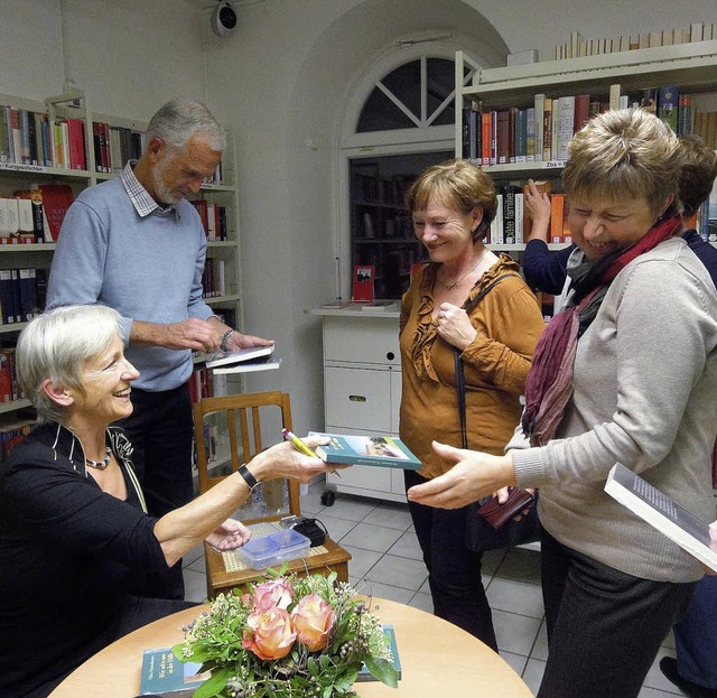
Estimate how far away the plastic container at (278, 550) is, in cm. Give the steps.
Endpoints: (240, 559), (309, 539)
True size ≈ 22.8 cm
Size in the image = sqrt((309 - 240)^2 + (559 - 539)^2) = 72 px
Focal length ≈ 620 px
Depth = focal length * true size / size in the image = 620 * 22.8 / 72 = 196.3 cm
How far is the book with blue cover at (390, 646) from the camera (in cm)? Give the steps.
Endpoints: (391, 625), (357, 680)
True size ≈ 12.2 cm
Size in the image = sqrt((391 - 357)^2 + (680 - 625)^2) = 65 px
Depth = focal length * true size / size in the image = 620 * 12.2 / 65 = 116.4 cm
